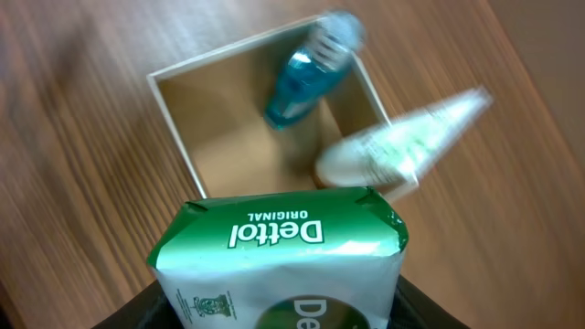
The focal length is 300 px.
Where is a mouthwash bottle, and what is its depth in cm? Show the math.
Location: (317, 67)
Endpoints: (292, 56), (333, 86)
Size in the image = sqrt((333 - 292)^2 + (86 - 56)^2) = 51 px
Real size: about 4.3 cm
Depth = focal length * real size / size in the image = 300 * 4.3 / 51 = 25.3 cm
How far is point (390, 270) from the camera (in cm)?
6.1
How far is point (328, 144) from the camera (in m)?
0.38
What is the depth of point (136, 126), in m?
0.33
